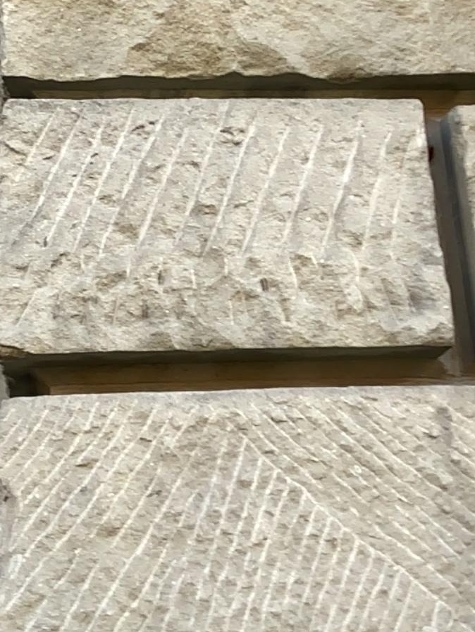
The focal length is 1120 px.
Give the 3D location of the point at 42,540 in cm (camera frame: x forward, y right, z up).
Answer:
(164, -28, -32)

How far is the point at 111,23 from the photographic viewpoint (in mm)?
1919

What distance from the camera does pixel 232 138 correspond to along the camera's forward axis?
6.07ft

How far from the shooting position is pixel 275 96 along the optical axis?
6.26 ft

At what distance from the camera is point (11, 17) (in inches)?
75.2

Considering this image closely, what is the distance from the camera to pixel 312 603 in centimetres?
167

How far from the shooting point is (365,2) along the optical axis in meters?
2.00

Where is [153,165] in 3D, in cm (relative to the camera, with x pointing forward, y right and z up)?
(182, -14, 25)

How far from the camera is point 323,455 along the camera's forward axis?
5.65 ft

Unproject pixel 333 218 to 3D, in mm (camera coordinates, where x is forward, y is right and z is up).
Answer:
(1829, 156, 159)

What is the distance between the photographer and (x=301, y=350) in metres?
1.82

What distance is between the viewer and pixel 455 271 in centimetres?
187
